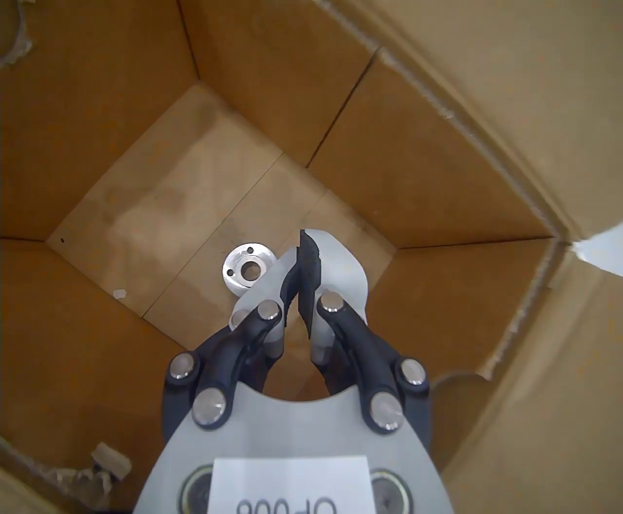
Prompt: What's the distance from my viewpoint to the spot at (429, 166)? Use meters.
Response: 0.144 meters.

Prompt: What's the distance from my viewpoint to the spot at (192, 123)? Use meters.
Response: 0.233 meters.

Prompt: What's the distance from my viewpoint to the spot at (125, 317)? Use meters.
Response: 0.206 meters.

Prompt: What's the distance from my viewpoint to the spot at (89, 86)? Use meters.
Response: 0.153 meters.

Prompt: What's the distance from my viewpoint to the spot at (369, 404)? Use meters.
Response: 0.057 meters.

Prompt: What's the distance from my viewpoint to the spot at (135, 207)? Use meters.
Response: 0.224 meters.

